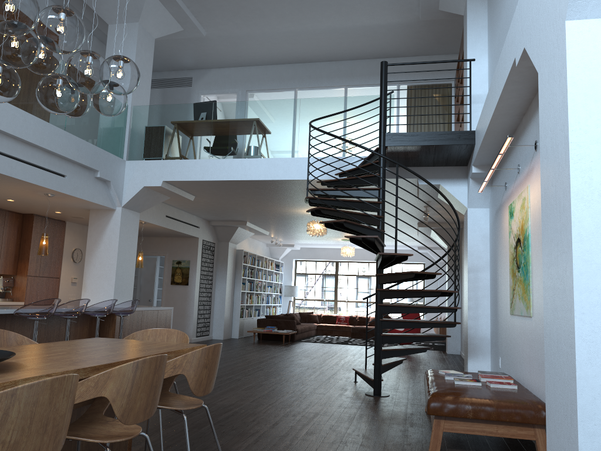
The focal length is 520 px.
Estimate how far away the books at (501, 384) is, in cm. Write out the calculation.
Edge pixels: (486, 384), (517, 386)
Physical size ≈ 27.3 cm
Size in the image = √((517 - 486)² + (386 - 384)²) = 31 px
Distance = focal length · physical size / size in the image = 520 · 27.3 / 31 = 457.9 cm
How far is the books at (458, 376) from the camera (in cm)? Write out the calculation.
Edge pixels: (444, 376), (472, 376)
Physical size ≈ 25.9 cm
Size in the image = 472 - 444 = 28 px
Distance = focal length · physical size / size in the image = 520 · 25.9 / 28 = 481.0 cm
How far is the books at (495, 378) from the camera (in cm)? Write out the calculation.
Edge pixels: (478, 377), (513, 380)
Physical size ≈ 32.7 cm
Size in the image = √((513 - 478)² + (380 - 377)²) = 35 px
Distance = focal length · physical size / size in the image = 520 · 32.7 / 35 = 485.8 cm
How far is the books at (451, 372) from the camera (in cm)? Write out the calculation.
Edge pixels: (438, 372), (463, 373)
Physical size ≈ 24.4 cm
Size in the image = √((463 - 438)² + (373 - 372)²) = 25 px
Distance = focal length · physical size / size in the image = 520 · 24.4 / 25 = 507.5 cm
